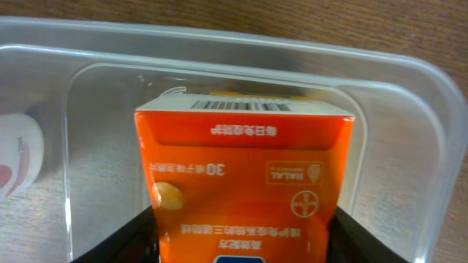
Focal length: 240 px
Q: Forward distance along the tool axis, fingertips to the white bottle?
A) 0.070 metres B) 0.029 metres C) 0.019 metres D) 0.045 metres
A: A) 0.070 metres
Q: the move, not forward, that aims the claw at the white bottle?
A) right 0.143 metres / up 0.000 metres B) left 0.143 metres / up 0.000 metres
A: B) left 0.143 metres / up 0.000 metres
Q: Straight-line distance, gripper fingertips to the orange box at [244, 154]?
A) 0.018 metres B) 0.035 metres
A: B) 0.035 metres
